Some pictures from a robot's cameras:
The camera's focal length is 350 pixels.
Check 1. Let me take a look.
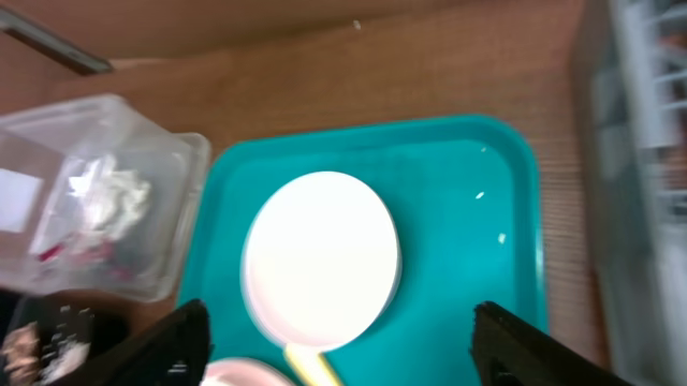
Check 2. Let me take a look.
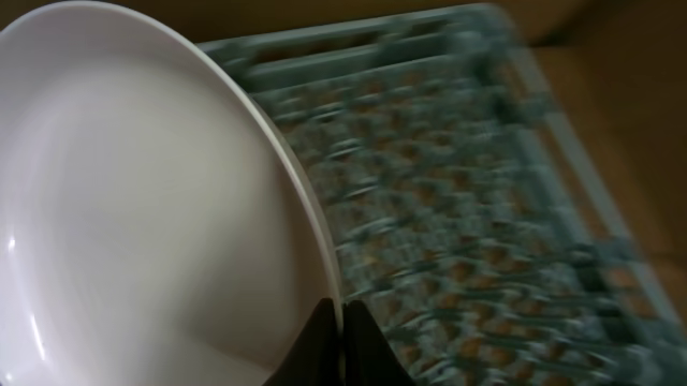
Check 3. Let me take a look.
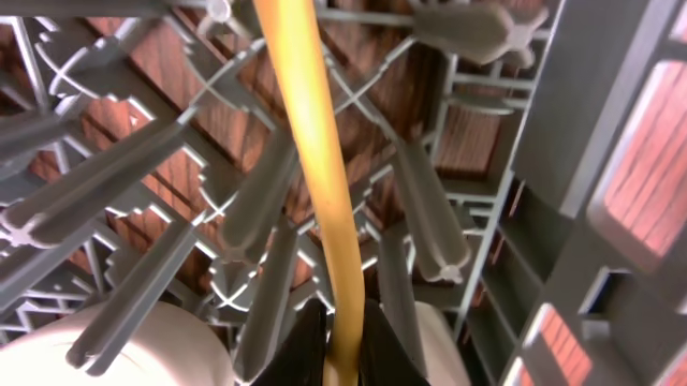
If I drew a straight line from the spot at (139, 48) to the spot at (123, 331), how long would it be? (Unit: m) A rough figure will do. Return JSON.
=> {"estimate_m": 0.11}
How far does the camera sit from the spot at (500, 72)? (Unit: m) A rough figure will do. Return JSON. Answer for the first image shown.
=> {"estimate_m": 0.27}
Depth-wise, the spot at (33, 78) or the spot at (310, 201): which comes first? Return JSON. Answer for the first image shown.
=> {"estimate": "spot at (310, 201)"}
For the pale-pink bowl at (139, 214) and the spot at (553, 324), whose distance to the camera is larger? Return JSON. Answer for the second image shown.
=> {"estimate": "spot at (553, 324)"}
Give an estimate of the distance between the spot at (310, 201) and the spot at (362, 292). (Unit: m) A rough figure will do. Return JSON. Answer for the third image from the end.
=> {"estimate_m": 0.08}
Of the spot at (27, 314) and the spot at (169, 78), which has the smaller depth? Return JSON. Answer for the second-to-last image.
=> {"estimate": "spot at (169, 78)"}
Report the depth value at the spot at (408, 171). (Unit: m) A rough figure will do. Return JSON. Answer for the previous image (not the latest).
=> {"estimate_m": 0.43}
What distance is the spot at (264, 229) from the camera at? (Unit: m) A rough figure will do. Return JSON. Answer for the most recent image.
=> {"estimate_m": 0.09}
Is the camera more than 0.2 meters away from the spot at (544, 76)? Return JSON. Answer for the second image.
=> {"estimate": true}
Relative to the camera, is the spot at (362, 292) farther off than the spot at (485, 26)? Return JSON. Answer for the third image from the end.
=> {"estimate": false}
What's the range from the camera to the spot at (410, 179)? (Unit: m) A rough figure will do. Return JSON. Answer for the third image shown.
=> {"estimate_m": 0.12}
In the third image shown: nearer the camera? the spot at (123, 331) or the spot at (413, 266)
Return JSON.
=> {"estimate": "spot at (123, 331)"}
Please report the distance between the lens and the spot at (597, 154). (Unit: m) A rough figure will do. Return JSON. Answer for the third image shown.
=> {"estimate_m": 0.11}
